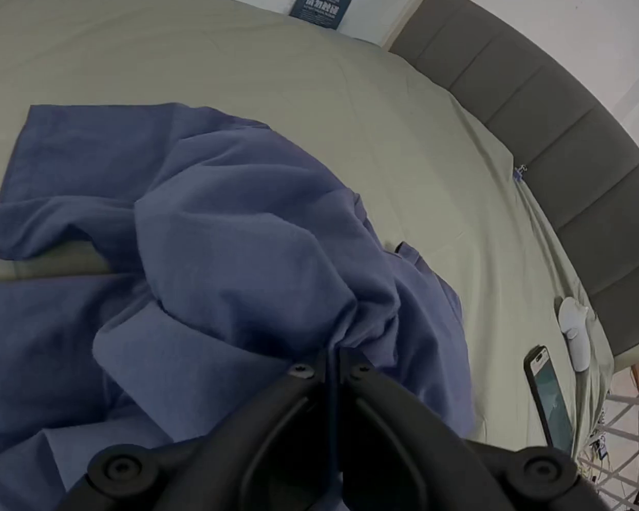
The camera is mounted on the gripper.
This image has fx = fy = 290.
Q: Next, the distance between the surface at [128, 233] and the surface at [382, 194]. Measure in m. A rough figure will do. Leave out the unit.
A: 0.25
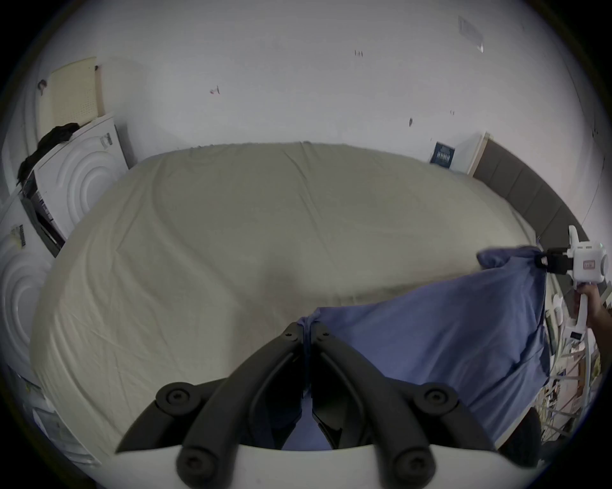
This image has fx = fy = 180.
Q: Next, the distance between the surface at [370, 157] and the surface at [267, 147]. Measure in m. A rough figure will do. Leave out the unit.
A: 0.42
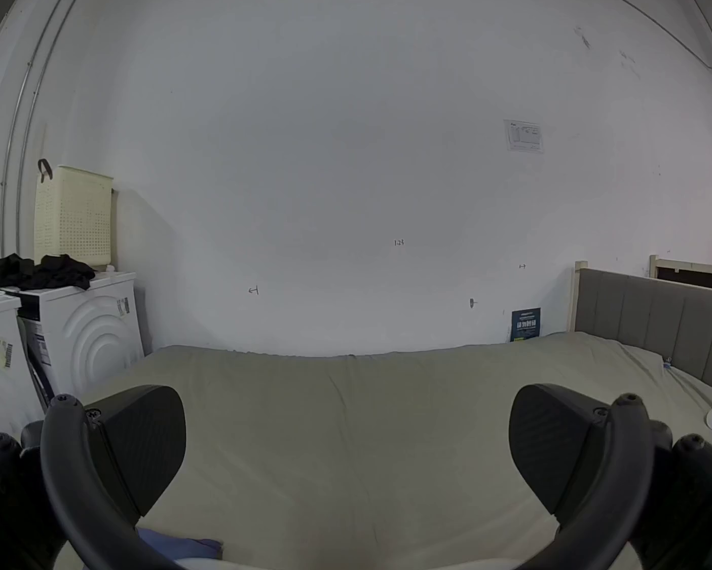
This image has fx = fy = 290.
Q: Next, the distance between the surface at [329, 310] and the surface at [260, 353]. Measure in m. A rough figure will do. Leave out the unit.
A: 0.36
